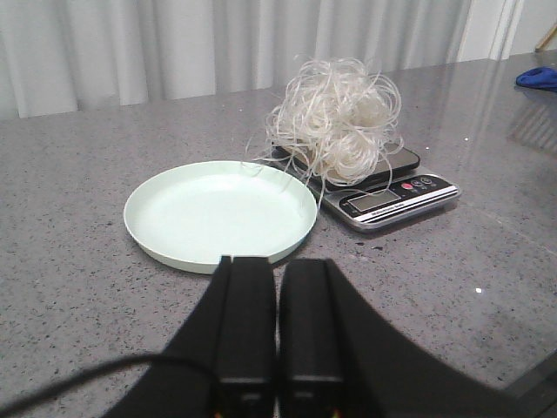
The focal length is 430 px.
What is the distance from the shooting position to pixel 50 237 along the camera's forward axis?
39.7 cm

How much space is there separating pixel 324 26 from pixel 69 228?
637 mm

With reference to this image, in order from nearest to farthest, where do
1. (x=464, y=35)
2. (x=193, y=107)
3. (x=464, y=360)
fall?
(x=464, y=360), (x=193, y=107), (x=464, y=35)

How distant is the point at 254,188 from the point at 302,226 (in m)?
0.094

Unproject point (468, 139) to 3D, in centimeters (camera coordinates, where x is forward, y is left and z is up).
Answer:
(64.1, -28.3, 7.5)

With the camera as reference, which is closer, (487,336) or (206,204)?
(487,336)

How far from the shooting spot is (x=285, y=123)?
0.476 m

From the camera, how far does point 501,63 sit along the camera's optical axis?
1.090 metres

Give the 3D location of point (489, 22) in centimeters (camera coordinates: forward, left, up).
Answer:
(108.0, -52.8, 42.0)

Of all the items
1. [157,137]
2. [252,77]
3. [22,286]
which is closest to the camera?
[22,286]

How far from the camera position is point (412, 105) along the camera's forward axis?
2.538ft

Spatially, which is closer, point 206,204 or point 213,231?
point 213,231

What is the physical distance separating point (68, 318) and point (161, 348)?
3.05 inches

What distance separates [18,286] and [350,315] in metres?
0.341

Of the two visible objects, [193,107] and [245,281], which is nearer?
[245,281]

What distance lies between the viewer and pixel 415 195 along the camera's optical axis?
444mm

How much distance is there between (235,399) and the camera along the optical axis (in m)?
0.073

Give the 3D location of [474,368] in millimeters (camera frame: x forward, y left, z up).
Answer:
(286, -130, -119)

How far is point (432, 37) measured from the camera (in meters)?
1.021

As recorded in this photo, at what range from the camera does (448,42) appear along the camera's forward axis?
3.452ft

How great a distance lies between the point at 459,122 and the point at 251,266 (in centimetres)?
68.1

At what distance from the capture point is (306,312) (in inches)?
3.66

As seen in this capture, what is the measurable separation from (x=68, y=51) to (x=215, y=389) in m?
0.706
